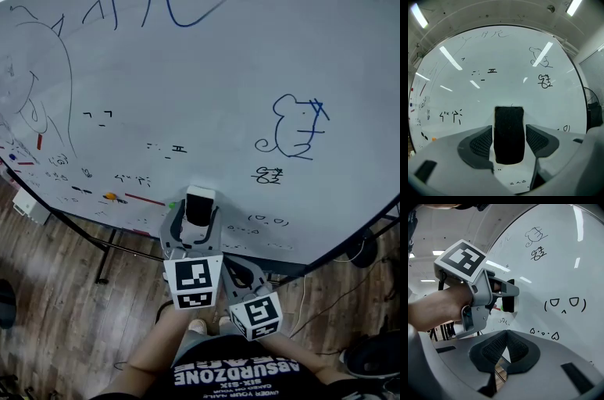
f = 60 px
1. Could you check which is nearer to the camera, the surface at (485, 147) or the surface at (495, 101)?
surface at (485, 147)
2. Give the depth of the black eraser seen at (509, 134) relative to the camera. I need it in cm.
7.5
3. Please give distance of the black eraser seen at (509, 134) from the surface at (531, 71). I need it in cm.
15.9
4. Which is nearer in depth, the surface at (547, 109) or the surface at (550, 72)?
surface at (547, 109)
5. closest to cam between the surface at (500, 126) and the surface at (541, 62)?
surface at (500, 126)
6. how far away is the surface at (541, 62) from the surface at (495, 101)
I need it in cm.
19.4
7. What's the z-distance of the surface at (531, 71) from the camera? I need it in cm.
14.5
